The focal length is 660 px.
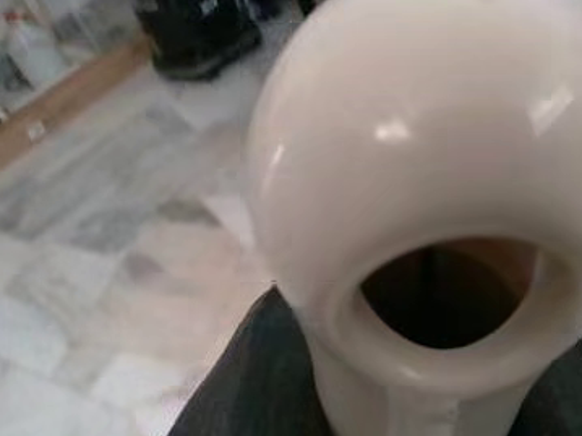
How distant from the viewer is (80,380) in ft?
4.012

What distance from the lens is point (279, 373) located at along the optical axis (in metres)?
0.069

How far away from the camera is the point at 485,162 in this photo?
0.051m

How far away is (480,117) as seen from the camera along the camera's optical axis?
0.167 feet

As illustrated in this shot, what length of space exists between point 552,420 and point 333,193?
0.035 meters

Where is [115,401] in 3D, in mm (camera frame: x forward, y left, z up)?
(1153, 301, -318)

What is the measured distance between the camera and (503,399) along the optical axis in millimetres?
58

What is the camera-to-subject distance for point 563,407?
0.066 m

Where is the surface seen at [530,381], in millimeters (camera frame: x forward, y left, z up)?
(58, -22, -15)

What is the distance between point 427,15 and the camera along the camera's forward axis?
0.176 feet

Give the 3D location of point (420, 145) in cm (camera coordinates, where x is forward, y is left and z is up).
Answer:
(5.2, -1.0, 0.6)

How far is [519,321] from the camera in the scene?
0.186 feet

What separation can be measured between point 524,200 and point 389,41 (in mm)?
17

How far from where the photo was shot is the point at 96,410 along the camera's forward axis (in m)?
1.152
